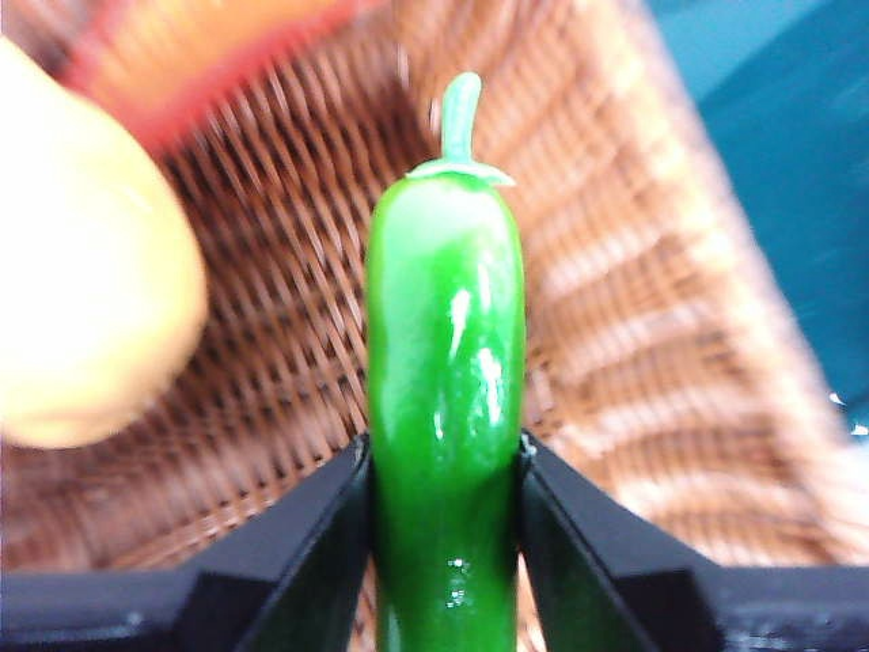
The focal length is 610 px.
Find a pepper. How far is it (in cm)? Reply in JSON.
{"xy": [444, 299], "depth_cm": 10.0}
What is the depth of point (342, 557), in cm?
10.2
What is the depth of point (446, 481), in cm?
10.3
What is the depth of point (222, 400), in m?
0.173
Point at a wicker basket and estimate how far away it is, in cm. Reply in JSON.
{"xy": [676, 386], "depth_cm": 14.9}
